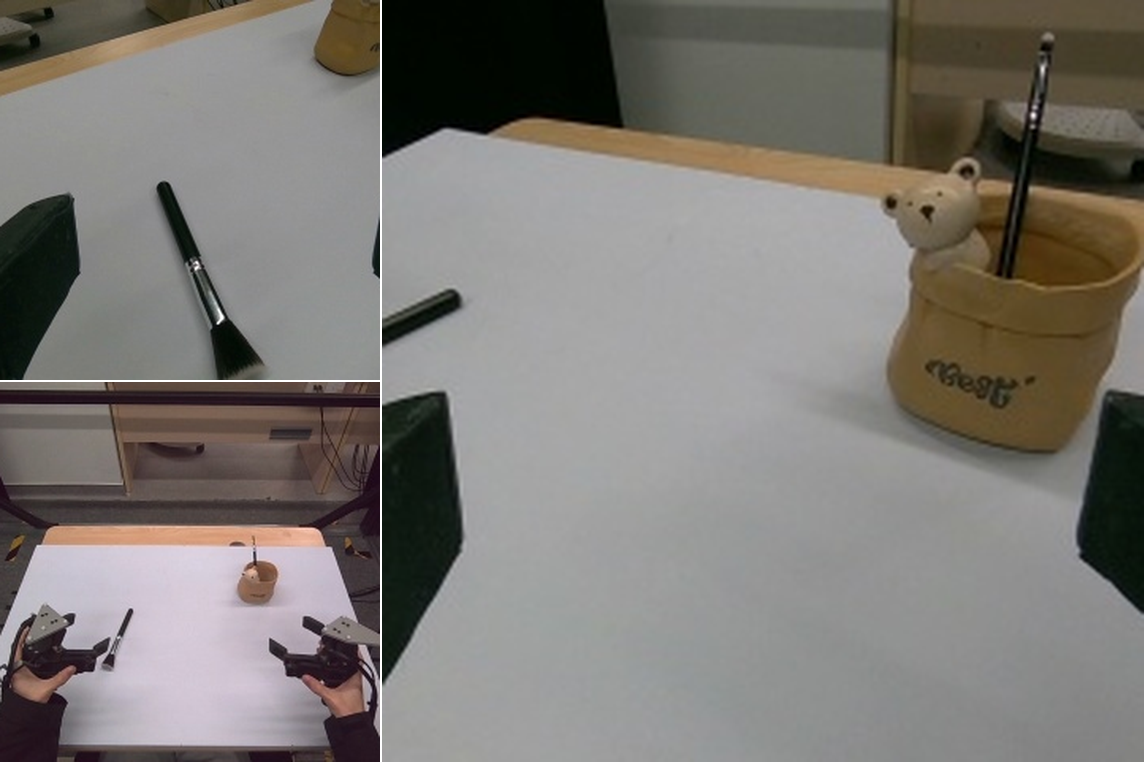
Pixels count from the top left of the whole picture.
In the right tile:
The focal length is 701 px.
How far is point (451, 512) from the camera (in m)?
0.090
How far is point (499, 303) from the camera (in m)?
0.411
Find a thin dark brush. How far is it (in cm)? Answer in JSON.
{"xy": [1026, 136], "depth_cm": 26.8}
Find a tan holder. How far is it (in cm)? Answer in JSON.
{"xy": [1010, 341], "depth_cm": 24.1}
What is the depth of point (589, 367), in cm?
34.9
